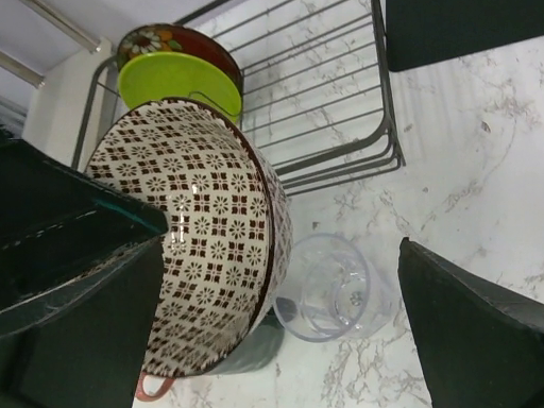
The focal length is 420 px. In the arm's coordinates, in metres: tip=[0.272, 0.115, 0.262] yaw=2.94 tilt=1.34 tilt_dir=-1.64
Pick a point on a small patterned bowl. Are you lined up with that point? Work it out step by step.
Small patterned bowl: at (172, 154)
Going straight down, the gripper lands at: (434, 328)
Gap right in the image ≈ -0.065 m
Gap up in the image ≈ 0.062 m
Image right, in the arm's axes = (cos(yaw), sin(yaw)) = (cos(2.94), sin(2.94)) = (-0.980, 0.200)
Image up, in the arm's axes = (-sin(yaw), cos(yaw)) = (-0.200, -0.980)
Move = gap right × image right + gap up × image up = -0.065 × (-0.980, 0.200) + 0.062 × (-0.200, -0.980) = (0.051, -0.074) m
New position = tip + move = (0.272, 0.115) + (0.051, -0.074) = (0.323, 0.041) m
Length of the move = √(0.051² + (-0.074)²) = 0.090 m
Lined up (within 0.02 m)? 0.090 ≥ 0.02, so no
